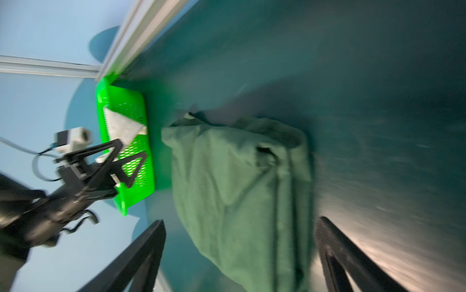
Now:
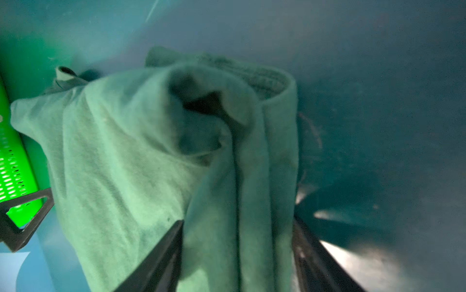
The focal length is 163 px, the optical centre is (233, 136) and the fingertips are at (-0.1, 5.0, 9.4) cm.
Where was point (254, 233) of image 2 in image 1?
[283, 206]
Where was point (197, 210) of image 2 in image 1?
[256, 193]
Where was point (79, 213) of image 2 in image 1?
[195, 190]
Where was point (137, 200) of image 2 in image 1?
[227, 186]
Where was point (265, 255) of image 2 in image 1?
[288, 217]
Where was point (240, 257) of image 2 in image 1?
[276, 217]
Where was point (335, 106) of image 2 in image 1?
[329, 151]
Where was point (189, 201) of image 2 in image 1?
[253, 188]
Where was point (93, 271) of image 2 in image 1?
[197, 224]
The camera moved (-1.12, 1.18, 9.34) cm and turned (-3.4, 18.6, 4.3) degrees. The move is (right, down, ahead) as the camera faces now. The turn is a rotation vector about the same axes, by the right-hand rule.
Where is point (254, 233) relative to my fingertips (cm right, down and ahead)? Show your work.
In image 1: (283, 206)
Lens distortion: small, but non-square pixels can throw off triangulation
Depth ≈ 8.0 cm
Right of the camera ≈ 1.0 cm
Down from the camera ≈ 4.4 cm
From the fingertips = (right, down, depth) - fingertips = (1.0, 4.4, 8.0) - (-0.1, 5.0, 9.4) = (1.1, -0.6, -1.4) cm
Would the fingertips close on that exact spot? maybe
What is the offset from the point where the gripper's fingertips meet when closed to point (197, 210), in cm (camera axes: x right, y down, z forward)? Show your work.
In image 1: (256, 193)
Lens distortion: small, but non-square pixels can throw off triangulation
Depth ≈ 8.1 cm
Right of the camera ≈ -1.8 cm
Down from the camera ≈ 3.4 cm
From the fingertips = (right, down, depth) - fingertips = (-1.8, 3.4, 8.1) - (-0.1, 5.0, 9.4) = (-1.7, -1.6, -1.3) cm
Would the fingertips close on that exact spot? no
